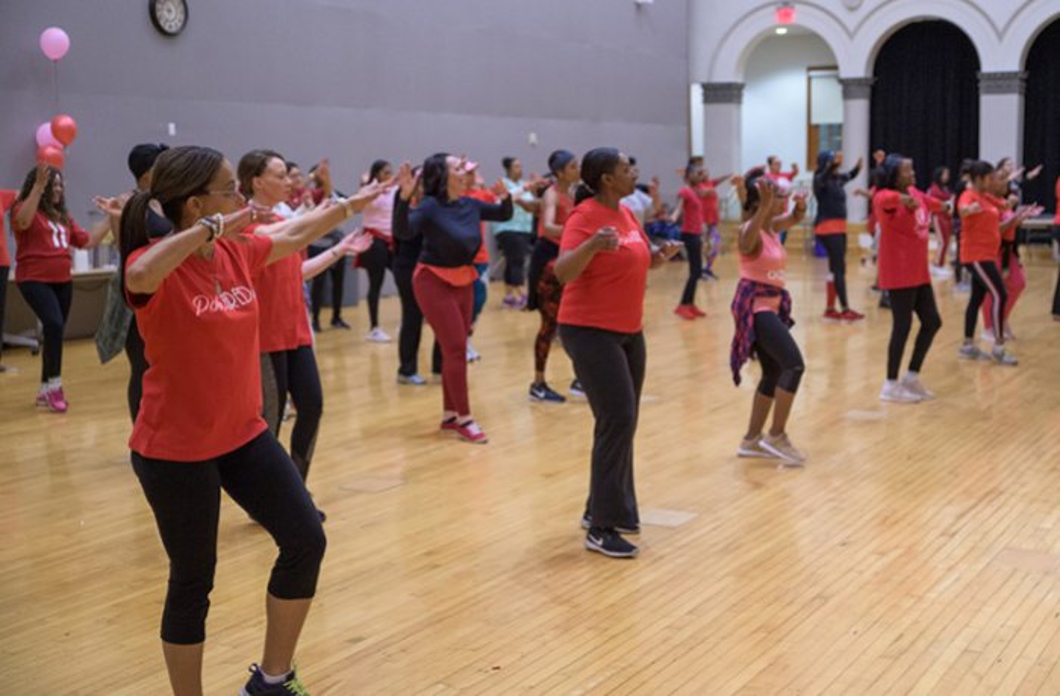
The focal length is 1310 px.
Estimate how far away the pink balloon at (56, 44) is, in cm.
1131.2
